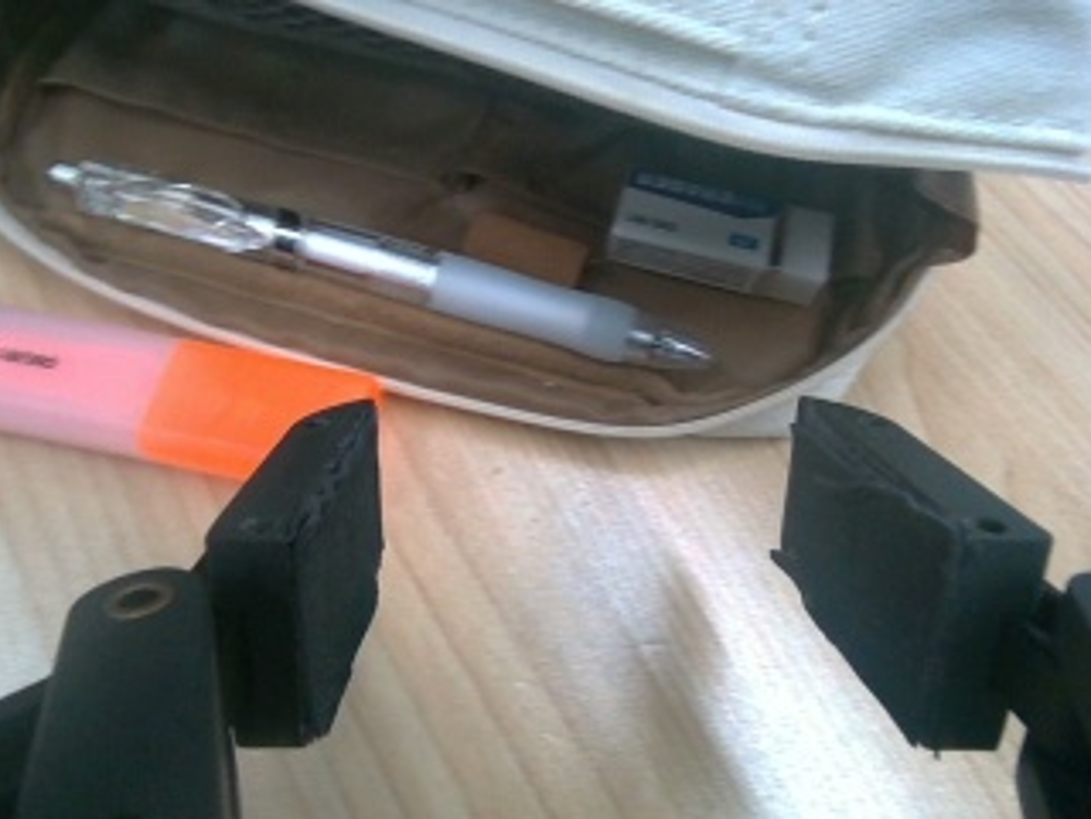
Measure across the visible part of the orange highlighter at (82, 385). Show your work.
Real size ≈ 2.3 cm
Edge pixels: (71, 443), (95, 326)
Apparent size = sqrt((95 - 71)^2 + (443 - 326)^2) = 119 px
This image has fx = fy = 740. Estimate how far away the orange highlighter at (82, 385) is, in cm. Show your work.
Depth = focal length * real size / apparent size = 740 * 2.3 / 119 = 14.3 cm
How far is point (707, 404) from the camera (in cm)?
14.3
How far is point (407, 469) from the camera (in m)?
0.150
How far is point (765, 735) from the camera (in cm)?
13.0
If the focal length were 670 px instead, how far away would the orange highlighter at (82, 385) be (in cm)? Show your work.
Depth = focal length * real size / apparent size = 670 * 2.3 / 119 = 12.9 cm
